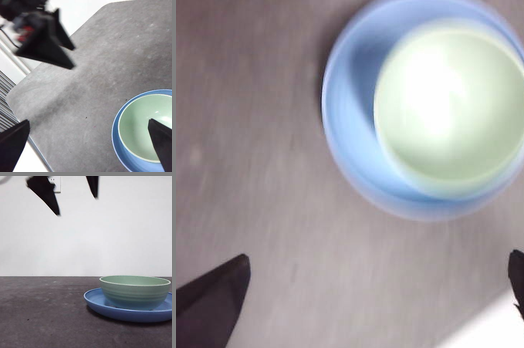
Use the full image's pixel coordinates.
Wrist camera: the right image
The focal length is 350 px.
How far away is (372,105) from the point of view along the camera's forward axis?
1.064ft

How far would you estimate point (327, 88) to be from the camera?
30.2 centimetres

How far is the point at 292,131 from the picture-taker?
32.3 cm

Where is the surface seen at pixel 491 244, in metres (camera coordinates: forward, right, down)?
(0.352, 0.147, 0.073)

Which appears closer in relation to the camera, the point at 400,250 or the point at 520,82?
the point at 520,82

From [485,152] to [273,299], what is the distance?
236 millimetres

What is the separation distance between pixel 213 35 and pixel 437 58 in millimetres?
195

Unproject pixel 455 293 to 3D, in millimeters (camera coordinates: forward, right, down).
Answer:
(351, 107, 123)

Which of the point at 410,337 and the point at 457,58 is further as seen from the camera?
the point at 410,337

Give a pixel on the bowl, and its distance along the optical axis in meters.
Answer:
[454,105], 0.327 meters

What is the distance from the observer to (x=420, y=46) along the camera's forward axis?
0.957ft

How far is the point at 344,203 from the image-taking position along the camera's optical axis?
0.332 m

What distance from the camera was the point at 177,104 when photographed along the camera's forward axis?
313 mm

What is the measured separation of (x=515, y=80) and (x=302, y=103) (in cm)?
18.6

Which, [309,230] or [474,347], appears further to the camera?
[474,347]

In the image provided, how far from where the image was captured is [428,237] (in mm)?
343

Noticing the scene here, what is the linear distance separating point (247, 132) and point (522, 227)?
0.288 metres

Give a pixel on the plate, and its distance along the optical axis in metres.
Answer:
(348,108), 0.318 metres

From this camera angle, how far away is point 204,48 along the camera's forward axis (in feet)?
1.023
